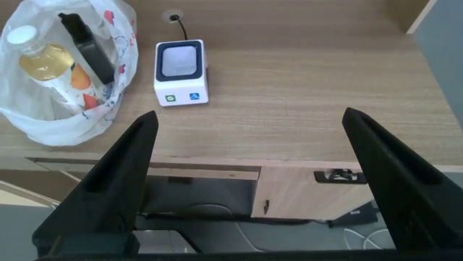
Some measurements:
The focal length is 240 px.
Can I get the width of the dark bottle?
=> It's about 1.5 inches across.
Give me the depth of the dark bottle.
=> The dark bottle sits about 16.9 inches away.
